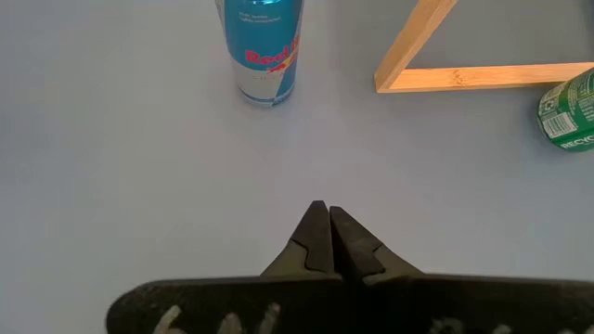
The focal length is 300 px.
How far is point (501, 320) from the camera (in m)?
0.04
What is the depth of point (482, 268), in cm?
25.1
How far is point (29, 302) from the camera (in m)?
0.21
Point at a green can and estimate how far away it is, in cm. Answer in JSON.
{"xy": [566, 108], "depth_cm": 25.7}
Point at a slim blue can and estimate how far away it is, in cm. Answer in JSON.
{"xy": [261, 22], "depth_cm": 16.3}
